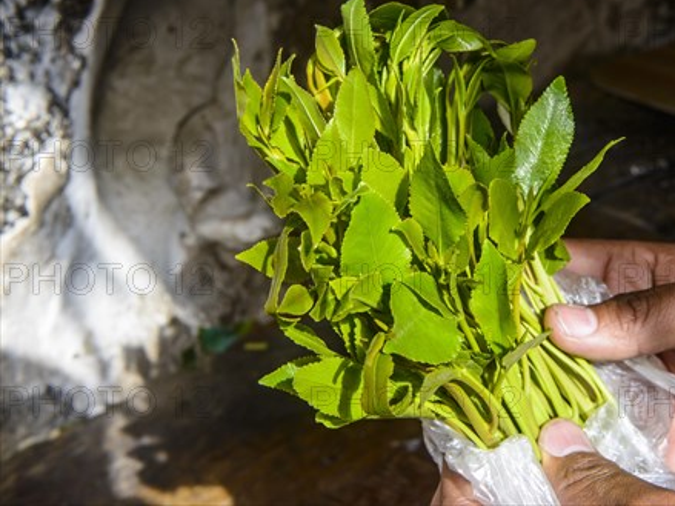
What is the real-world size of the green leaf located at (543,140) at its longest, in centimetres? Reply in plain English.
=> The overall length of the green leaf located at (543,140) works out to 4.5 centimetres.
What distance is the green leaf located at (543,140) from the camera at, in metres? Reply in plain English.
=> The distance from the camera to the green leaf located at (543,140) is 0.633 metres.
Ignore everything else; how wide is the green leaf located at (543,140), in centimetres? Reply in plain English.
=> The estimated width of the green leaf located at (543,140) is 2.0 centimetres.
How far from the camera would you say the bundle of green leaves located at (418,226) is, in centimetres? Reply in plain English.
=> The distance from the camera to the bundle of green leaves located at (418,226) is 59.5 centimetres.
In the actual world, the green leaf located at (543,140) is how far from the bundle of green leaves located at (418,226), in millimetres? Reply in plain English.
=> Between the green leaf located at (543,140) and the bundle of green leaves located at (418,226), the distance is 67 millimetres.
